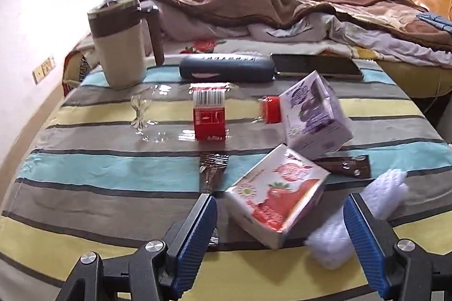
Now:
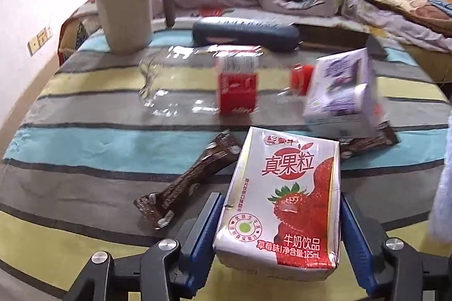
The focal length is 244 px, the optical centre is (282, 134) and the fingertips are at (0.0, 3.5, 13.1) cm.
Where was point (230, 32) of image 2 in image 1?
[212, 68]
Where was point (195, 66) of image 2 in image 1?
[180, 100]
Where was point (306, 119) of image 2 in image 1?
[275, 143]
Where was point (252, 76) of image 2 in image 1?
[220, 110]
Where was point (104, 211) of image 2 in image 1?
[104, 221]
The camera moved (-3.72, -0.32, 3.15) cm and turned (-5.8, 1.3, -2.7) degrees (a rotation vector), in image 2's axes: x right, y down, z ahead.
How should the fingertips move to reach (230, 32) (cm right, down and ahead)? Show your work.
Same point in image 1: (212, 68)
Lens distortion: large, but it mostly cancels out here
Corrected for the turn = (212, 68) rotated by (5.8, -1.3, 2.7) degrees = (207, 37)
Disparity in x = 207 - 230 = -23 px
Pixels from centre = 207 - 282 = -75 px
Depth = (focal length × move right - pixels from centre × move ahead) / disparity = (244 × (-3.72) - (-75) × 3.15) / (-23) = (-907.68 - (-236.25)) / (-23) = -671.43 / (-23) = 29.2 cm
Right of the camera ≈ -6.7 cm
Down from the camera ≈ -13.2 cm
Offset = (right, down, depth) - fingertips = (-6.7, -13.2, 29.2) - (0.0, 3.5, 13.1) = (-6.7, -16.7, 16.1) cm
Would closing now pinch that exact spot? no
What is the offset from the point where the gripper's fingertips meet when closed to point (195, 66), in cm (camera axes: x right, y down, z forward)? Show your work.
Same point in image 1: (180, 100)
Lens distortion: too large to triangulate
Estimated depth ≈ 26.6 cm
Right of the camera ≈ -10.2 cm
Down from the camera ≈ -7.9 cm
Offset = (right, down, depth) - fingertips = (-10.2, -7.9, 26.6) - (0.0, 3.5, 13.1) = (-10.2, -11.4, 13.5) cm
Would closing now pinch that exact spot? no
